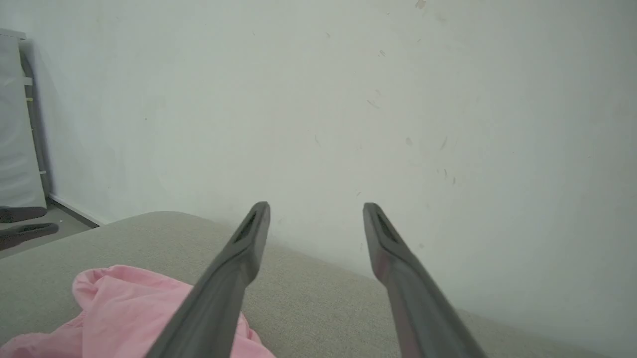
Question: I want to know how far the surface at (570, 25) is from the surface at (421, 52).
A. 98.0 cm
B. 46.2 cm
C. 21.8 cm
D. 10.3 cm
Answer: C

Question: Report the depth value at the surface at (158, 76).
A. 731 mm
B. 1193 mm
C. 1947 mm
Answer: A

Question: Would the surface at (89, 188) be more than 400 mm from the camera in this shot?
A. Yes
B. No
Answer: A

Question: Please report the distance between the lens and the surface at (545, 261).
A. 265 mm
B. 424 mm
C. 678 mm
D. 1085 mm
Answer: B

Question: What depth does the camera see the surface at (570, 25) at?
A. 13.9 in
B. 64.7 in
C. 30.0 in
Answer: A

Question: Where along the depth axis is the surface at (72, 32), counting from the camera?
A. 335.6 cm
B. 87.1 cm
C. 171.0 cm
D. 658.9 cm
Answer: B

